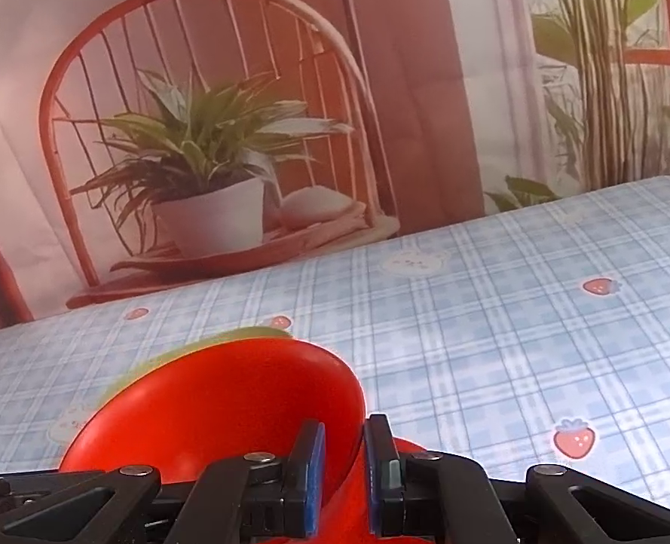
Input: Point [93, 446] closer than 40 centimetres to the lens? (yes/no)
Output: yes
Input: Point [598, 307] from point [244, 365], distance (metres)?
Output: 0.296 metres
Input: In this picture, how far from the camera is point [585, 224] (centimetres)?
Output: 49.8 centimetres
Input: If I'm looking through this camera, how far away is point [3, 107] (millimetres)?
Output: 608 millimetres
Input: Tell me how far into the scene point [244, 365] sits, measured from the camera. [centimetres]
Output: 19.7 centimetres
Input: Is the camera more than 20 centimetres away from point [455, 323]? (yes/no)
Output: yes
